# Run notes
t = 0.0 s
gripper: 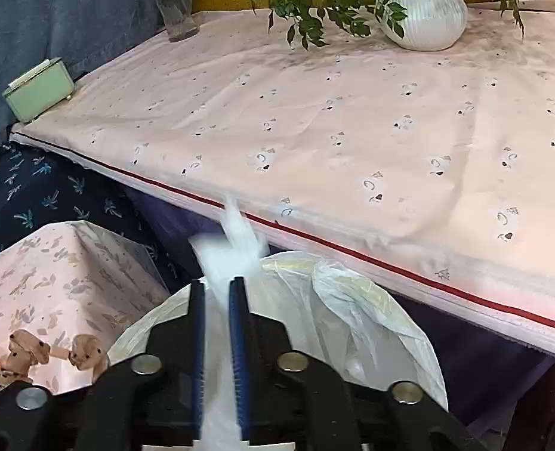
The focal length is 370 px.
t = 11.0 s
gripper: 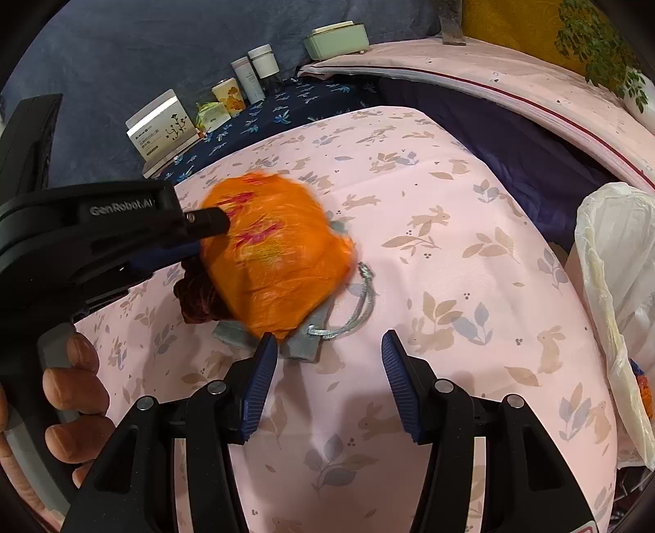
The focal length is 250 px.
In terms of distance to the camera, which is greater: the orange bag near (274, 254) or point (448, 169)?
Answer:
Point (448, 169)
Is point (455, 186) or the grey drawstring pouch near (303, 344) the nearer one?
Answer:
The grey drawstring pouch near (303, 344)
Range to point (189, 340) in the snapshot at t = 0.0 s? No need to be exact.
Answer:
94 millimetres
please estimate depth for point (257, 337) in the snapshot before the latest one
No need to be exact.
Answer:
95 millimetres
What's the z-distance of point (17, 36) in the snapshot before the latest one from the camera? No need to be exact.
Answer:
780 millimetres
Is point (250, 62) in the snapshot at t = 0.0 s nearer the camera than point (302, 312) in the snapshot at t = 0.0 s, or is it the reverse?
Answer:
Point (302, 312) in the snapshot at t = 0.0 s
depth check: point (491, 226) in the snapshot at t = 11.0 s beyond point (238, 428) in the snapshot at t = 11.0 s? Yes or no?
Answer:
Yes
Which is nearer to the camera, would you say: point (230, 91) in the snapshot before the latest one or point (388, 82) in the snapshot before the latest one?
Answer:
Point (388, 82) in the snapshot before the latest one
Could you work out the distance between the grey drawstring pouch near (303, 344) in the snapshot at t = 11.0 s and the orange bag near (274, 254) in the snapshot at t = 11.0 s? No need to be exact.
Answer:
51 millimetres
